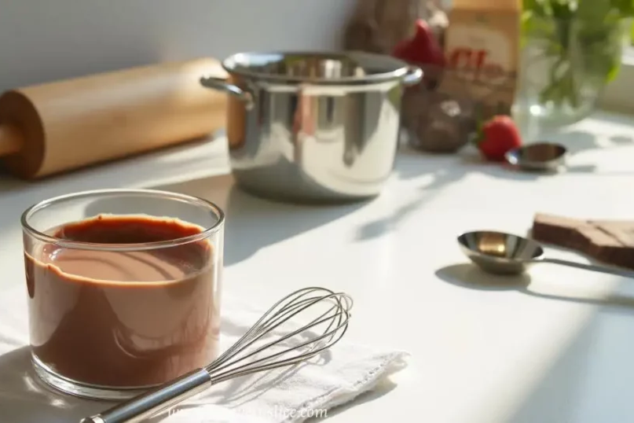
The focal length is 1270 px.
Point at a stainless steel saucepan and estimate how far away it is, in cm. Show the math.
Pixel: (313, 123)
Opposite edges: (227, 126), (398, 119)
Size in pixels = sqrt((398 - 227)^2 + (126 - 119)^2) = 171 px
Actual size ≈ 11.9 cm
Depth = focal length * actual size / size in pixels = 1270 * 11.9 / 171 = 88.4 cm
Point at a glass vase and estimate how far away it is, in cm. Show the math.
Pixel: (566, 67)
Opposite edges: (525, 118), (606, 18)
Size in pixels = sqrt((606 - 525)^2 + (118 - 18)^2) = 129 px
Actual size ≈ 11.6 cm
Depth = focal length * actual size / size in pixels = 1270 * 11.6 / 129 = 114.2 cm
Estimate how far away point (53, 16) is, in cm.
94.2
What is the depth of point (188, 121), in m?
1.009
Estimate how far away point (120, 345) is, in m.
0.629
